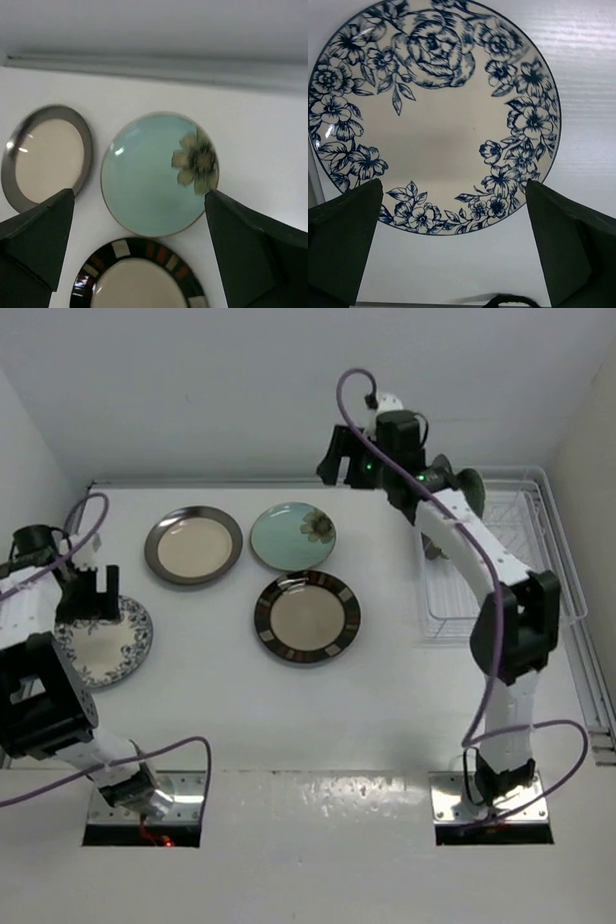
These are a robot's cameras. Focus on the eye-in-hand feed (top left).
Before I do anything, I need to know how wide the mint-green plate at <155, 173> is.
198mm.
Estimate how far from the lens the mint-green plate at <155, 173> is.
422mm.
